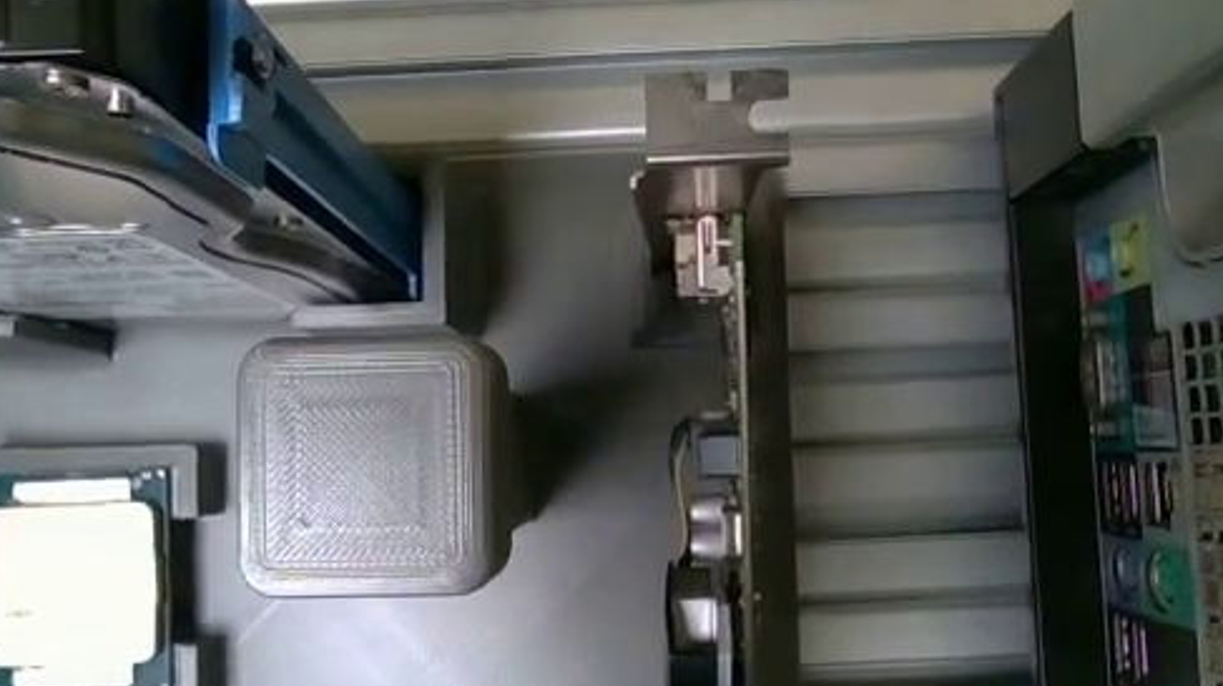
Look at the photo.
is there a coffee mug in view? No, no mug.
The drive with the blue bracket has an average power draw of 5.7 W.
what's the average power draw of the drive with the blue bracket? It draws 5.7 W on average.
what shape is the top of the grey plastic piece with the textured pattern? Square with rounded corners
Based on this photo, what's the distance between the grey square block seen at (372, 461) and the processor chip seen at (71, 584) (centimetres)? 16.6 cm
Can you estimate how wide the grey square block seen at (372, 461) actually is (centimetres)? 2.9 cm
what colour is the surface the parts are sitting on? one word Grey
